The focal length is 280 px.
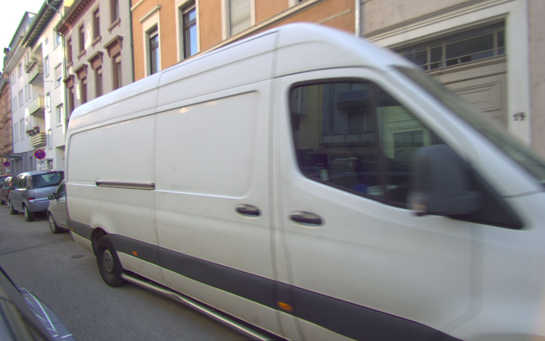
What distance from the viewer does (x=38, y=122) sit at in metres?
25.9

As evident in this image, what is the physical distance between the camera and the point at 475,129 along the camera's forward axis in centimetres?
125

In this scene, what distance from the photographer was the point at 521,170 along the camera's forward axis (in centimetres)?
119

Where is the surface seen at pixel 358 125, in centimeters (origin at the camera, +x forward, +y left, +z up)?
(164, -52, 25)

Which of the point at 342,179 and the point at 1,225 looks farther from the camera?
the point at 1,225

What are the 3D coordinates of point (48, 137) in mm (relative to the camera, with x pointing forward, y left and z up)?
(22678, 17591, 2469)

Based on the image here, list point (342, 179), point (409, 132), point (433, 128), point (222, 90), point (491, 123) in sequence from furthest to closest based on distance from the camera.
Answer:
1. point (222, 90)
2. point (342, 179)
3. point (409, 132)
4. point (433, 128)
5. point (491, 123)

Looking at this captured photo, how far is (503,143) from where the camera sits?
1.22 m

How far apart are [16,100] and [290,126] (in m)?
40.7

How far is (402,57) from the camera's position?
146 cm

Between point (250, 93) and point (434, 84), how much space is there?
1179 millimetres

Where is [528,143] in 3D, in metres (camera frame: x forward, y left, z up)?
(1.19, -1.09, 0.11)

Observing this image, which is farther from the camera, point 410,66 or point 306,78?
point 306,78

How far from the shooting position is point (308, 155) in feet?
5.94

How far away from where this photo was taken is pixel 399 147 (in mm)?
1463

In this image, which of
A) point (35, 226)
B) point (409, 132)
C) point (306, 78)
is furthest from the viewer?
point (35, 226)

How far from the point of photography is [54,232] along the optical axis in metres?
7.30

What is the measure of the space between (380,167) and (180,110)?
166 centimetres

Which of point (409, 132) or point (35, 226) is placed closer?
point (409, 132)

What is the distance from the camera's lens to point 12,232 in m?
7.71

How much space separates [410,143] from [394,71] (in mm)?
364

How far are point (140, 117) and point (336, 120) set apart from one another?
2.26 m

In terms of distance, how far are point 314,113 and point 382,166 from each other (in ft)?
1.71
